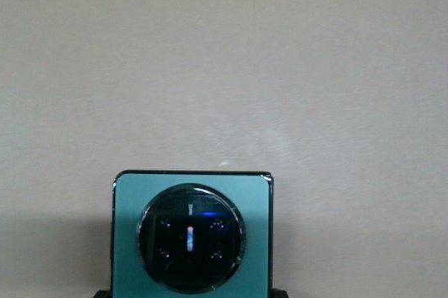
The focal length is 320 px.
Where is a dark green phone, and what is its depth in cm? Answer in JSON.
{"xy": [190, 286], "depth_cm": 13.1}
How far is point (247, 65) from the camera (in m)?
0.156
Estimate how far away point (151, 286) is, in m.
0.135
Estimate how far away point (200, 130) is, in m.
0.154
